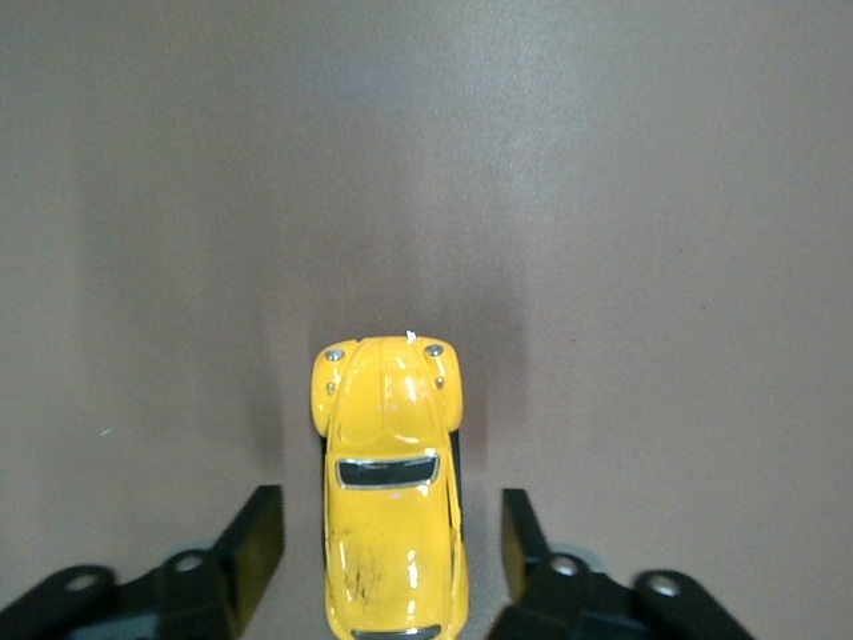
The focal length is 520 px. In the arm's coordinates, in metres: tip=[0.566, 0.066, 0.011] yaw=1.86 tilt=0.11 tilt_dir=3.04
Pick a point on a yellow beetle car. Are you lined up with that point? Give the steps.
Yellow beetle car: at (392, 500)
Going straight down, the gripper lands at: (395, 509)
Error right in the picture ≈ 0.000 m
Error up in the picture ≈ 0.010 m
Picture right, in the arm's axes = (cos(yaw), sin(yaw)) = (cos(1.86), sin(1.86)) = (-0.285, 0.958)
Picture up, in the arm's axes = (-sin(yaw), cos(yaw)) = (-0.958, -0.285)
Move = error right × picture right + error up × picture up = 0.000 × (-0.285, 0.958) + 0.010 × (-0.958, -0.285) = (-0.010, -0.003) m
New position = tip + move = (0.566, 0.066) + (-0.010, -0.003) = (0.556, 0.063) m
Length of the move = √((-0.010)² + (-0.003)²) = 0.010 m
Lined up (within 0.02 m)? 0.010 < 0.02, so yes
